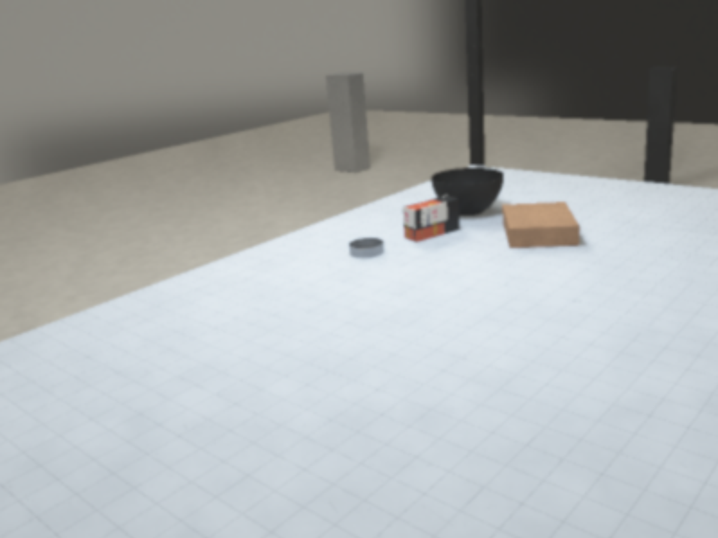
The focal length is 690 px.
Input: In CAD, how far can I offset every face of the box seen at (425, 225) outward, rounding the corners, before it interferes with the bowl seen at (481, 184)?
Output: 26 millimeters
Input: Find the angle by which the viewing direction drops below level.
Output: 20 deg
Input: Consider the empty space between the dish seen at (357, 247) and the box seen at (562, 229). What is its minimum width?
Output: 186 millimeters
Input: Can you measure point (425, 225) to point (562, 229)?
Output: 208 millimeters
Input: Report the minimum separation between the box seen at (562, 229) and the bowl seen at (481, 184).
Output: 34 millimeters
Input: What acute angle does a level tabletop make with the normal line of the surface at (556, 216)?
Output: 90 deg
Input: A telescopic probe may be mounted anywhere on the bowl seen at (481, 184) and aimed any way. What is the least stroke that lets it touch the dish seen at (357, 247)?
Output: 169 millimeters
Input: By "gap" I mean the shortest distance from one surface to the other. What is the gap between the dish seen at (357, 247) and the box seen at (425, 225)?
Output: 54 millimeters
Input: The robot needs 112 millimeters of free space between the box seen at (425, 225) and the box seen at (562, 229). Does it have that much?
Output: no
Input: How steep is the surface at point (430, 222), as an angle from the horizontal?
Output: 90 deg
